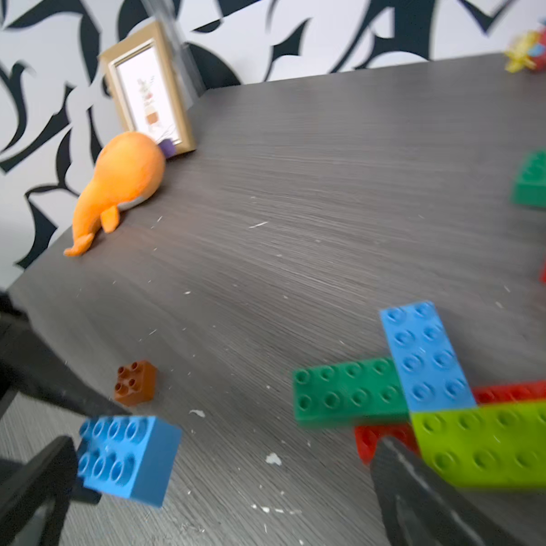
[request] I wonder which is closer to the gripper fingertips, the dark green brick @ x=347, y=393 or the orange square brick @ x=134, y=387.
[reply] The dark green brick — that one's closer.
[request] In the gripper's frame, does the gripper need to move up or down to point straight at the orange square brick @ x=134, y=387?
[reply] It's down in the gripper's frame.
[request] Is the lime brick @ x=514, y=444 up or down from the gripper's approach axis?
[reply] It's down in the gripper's frame.
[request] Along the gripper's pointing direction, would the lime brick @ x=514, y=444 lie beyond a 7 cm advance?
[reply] No
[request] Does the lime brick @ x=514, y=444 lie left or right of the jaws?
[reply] right
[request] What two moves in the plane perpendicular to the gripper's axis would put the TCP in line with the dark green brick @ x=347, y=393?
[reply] It's 7.1 cm right and 5.6 cm down.
